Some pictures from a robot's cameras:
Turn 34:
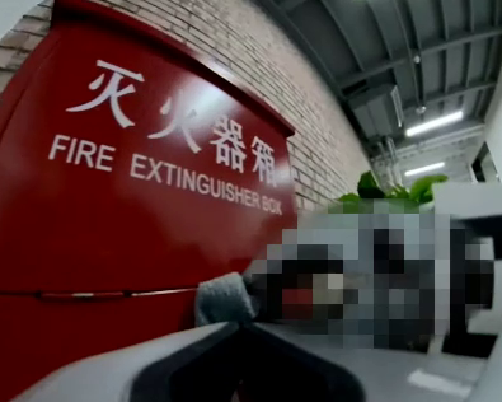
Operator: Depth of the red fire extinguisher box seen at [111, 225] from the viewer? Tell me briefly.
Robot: I'd say 0.096 meters.
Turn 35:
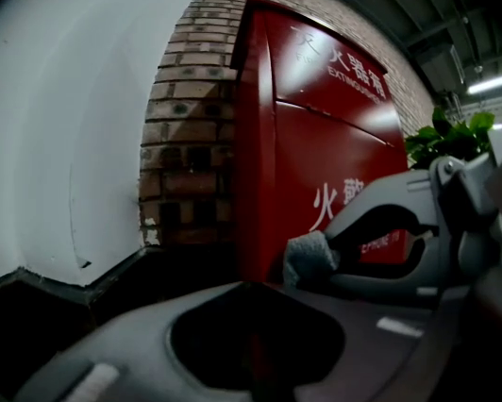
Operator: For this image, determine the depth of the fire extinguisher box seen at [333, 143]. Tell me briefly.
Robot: It's 0.144 meters away.
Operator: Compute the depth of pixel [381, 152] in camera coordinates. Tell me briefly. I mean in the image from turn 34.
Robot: Roughly 3.701 meters from the viewpoint.
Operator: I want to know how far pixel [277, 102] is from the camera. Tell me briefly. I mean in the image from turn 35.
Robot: Somewhere near 0.127 meters.
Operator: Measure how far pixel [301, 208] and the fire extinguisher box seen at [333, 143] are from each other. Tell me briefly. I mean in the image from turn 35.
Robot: Straight line: 0.085 meters.
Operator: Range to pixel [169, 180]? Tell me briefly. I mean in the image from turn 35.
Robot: Pixel [169, 180] sits about 0.279 meters away.
